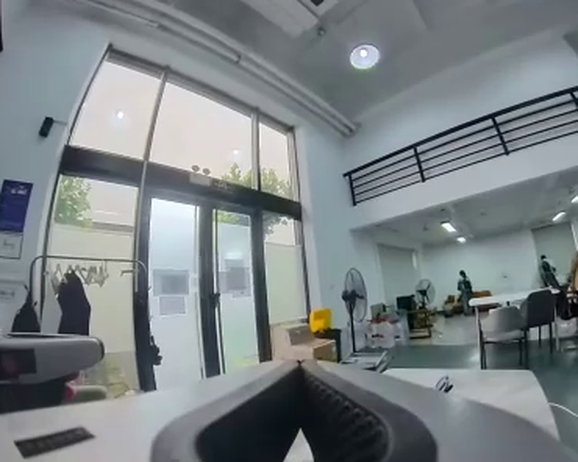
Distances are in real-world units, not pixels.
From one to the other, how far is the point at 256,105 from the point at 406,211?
3.251 metres

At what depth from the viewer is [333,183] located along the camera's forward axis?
182.46 inches

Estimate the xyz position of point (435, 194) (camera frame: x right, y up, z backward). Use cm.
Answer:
(237.0, 63.4, -342.7)

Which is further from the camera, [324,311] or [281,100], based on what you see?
[281,100]

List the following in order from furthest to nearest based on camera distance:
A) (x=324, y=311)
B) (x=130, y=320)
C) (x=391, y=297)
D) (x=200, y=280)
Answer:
(x=391, y=297)
(x=324, y=311)
(x=200, y=280)
(x=130, y=320)

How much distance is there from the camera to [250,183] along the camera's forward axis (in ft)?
12.009

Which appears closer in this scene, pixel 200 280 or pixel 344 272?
pixel 200 280

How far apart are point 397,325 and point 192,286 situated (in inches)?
131.78

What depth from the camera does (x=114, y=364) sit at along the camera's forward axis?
180.9cm

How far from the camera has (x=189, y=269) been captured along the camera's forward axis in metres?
2.636

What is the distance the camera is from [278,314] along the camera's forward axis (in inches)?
130.60

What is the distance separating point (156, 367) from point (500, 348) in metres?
4.300

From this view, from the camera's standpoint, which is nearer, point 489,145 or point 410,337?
point 489,145

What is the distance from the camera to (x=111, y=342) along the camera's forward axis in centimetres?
185.4

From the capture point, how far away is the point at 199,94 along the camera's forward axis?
3381 mm

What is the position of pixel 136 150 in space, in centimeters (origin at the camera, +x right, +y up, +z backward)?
(-183.2, 98.3, -254.0)

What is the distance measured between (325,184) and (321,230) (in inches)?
38.33

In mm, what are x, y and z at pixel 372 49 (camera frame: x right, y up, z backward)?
(1315, 3031, -3241)

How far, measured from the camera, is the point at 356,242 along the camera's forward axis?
4670mm

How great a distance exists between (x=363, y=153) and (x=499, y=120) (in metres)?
2.644

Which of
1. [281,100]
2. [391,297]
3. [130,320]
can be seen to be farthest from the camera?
[391,297]

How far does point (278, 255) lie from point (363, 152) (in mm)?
2927

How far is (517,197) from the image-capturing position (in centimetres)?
316.4
